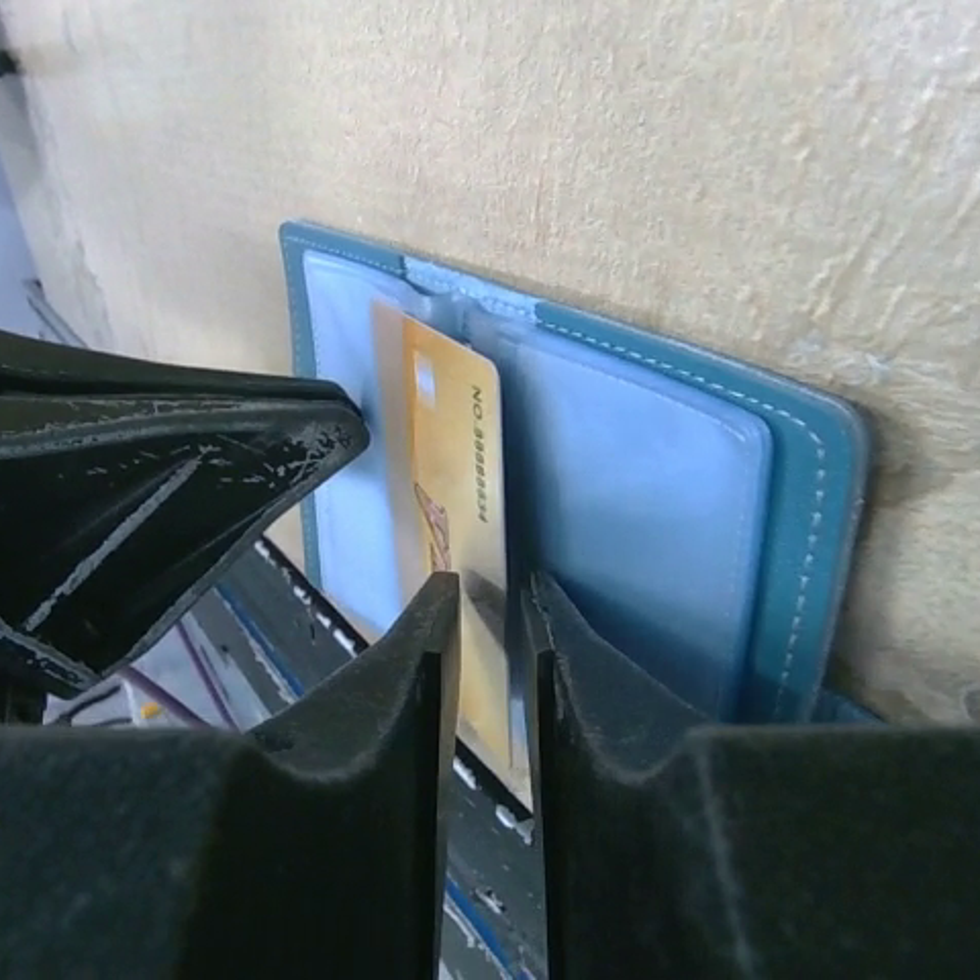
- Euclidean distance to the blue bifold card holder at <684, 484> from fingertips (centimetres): 5.2
